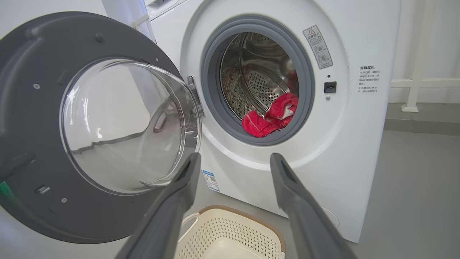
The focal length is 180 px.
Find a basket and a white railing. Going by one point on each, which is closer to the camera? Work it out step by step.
Basket: at (227, 234), depth: about 54.2 cm
White railing: at (417, 82), depth: about 78.2 cm
Depths: 54.2 < 78.2
Closer: basket
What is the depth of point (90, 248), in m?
0.636
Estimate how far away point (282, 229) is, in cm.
55.3
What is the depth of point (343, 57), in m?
0.302
